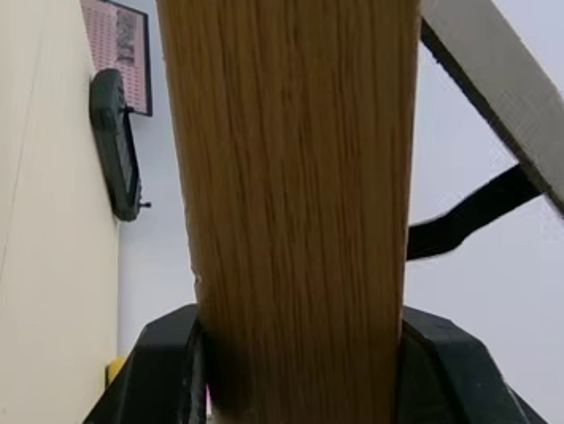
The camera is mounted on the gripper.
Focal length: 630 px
Query: which is deeper the spot at column 104, row 148 or the spot at column 340, row 375
A. the spot at column 340, row 375
B. the spot at column 104, row 148
Result: B
Query: Depth to the spot at column 199, row 304, please.
A. 3.3in
B. 2.0in
Result: A
Query: Where along the depth axis is the spot at column 350, row 145, counting from the camera?
A. 3.0in
B. 1.7in
C. 5.0in
D. 1.0in
Result: A
Query: please estimate depth for the spot at column 391, row 321
A. 2.3in
B. 3.2in
Result: B
Query: How far is the spot at column 391, row 321 to the spot at column 104, row 148?
A. 14.2in
B. 24.2in
Result: B
